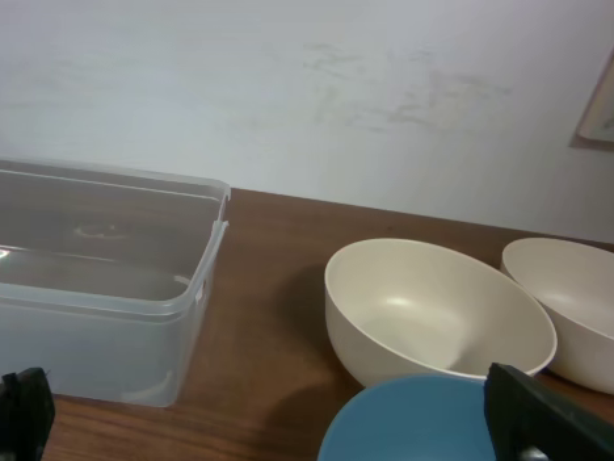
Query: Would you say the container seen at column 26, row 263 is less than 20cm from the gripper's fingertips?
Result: no
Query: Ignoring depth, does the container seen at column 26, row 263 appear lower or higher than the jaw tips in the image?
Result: higher
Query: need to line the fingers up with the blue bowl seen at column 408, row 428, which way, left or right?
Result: right
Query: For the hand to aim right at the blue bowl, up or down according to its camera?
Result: down
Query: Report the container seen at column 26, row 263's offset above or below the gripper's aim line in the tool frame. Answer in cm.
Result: down: 12.8cm
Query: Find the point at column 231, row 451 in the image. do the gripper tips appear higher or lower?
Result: higher
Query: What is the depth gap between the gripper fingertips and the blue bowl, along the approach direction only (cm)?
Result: 11.6cm
